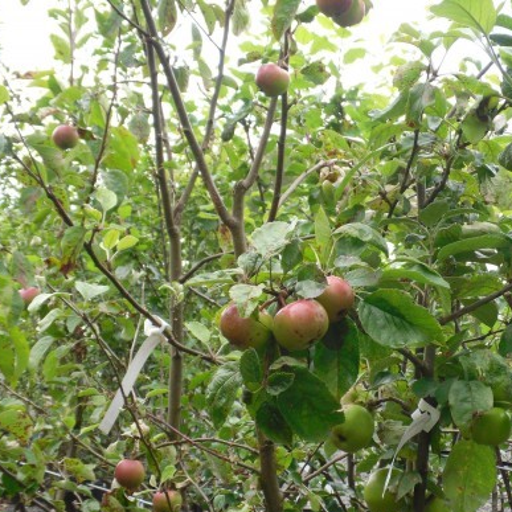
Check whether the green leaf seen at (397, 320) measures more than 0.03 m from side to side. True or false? true
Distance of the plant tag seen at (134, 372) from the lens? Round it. The z-distance from the camera to the plant tag seen at (134, 372) is 1.6 m.
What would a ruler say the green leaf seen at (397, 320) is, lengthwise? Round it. The longest visible dimension of the green leaf seen at (397, 320) is 0.1 m.
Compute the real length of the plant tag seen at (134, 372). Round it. At full length, the plant tag seen at (134, 372) measures close to 0.2 m.
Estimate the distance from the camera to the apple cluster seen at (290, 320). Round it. Relative to the camera, the apple cluster seen at (290, 320) sits at a depth of 1.4 m.
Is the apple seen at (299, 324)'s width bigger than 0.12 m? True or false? false
